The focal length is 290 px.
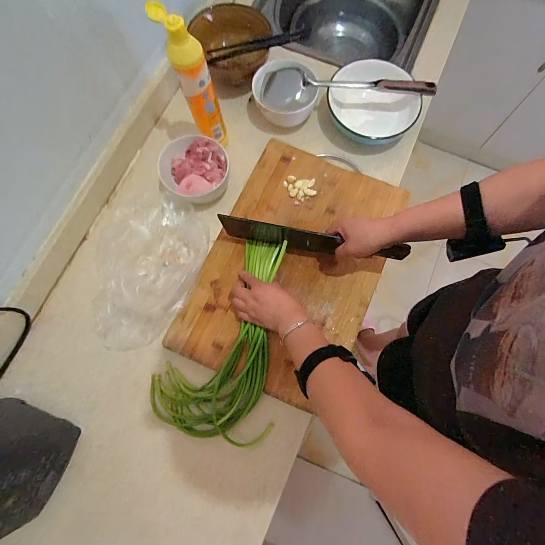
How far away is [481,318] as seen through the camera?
0.885 ft

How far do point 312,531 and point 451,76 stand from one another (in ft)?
5.002

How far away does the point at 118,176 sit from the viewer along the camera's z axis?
63.2 centimetres

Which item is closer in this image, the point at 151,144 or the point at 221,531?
the point at 221,531

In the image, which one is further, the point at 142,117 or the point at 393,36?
the point at 393,36

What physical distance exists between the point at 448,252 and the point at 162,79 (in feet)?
2.155

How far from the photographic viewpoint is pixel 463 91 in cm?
114.5

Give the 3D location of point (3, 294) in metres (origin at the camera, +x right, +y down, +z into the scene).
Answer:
(-0.443, 0.040, 0.534)

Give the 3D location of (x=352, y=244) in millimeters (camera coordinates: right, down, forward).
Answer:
(126, -41, 437)

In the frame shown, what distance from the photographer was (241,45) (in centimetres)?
64.0

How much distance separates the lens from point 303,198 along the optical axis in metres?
0.587

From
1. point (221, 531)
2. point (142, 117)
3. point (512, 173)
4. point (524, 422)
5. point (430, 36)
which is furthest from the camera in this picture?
point (430, 36)

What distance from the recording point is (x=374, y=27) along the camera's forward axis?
3.046 ft

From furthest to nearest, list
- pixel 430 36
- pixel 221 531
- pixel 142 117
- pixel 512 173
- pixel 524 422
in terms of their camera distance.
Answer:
pixel 430 36 → pixel 142 117 → pixel 221 531 → pixel 512 173 → pixel 524 422

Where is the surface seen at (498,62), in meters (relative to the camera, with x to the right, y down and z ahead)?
(0.810, -0.739, 1.003)

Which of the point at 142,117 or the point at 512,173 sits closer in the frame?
the point at 512,173

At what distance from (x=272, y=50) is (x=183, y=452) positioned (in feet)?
2.556

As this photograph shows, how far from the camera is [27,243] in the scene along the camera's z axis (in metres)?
0.555

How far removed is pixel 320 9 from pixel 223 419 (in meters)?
1.101

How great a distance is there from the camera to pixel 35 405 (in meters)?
0.536

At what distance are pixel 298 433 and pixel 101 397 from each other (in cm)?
35.5

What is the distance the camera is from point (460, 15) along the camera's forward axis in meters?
0.860

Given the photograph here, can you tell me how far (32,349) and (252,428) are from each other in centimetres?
42.5
